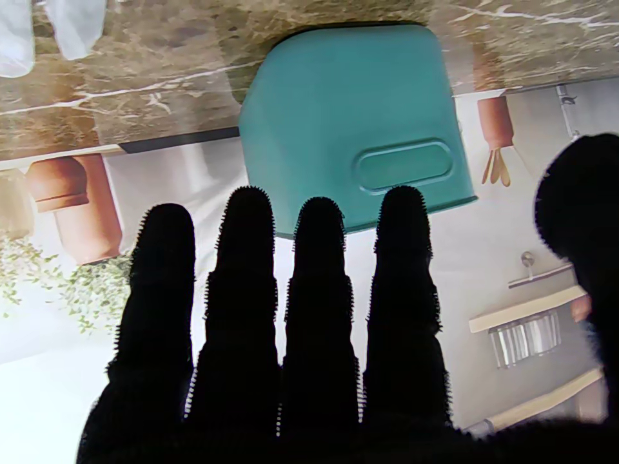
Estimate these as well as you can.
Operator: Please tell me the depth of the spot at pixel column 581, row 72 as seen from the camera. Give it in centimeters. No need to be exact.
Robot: 58
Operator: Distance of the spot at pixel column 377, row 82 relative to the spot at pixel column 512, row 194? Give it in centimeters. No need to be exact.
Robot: 58
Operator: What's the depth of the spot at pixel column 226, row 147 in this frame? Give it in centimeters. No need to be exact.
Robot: 57
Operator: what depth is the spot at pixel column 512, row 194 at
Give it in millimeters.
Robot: 704
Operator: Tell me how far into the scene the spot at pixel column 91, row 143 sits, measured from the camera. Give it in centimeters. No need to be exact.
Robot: 44
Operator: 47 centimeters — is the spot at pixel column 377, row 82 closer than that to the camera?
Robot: yes
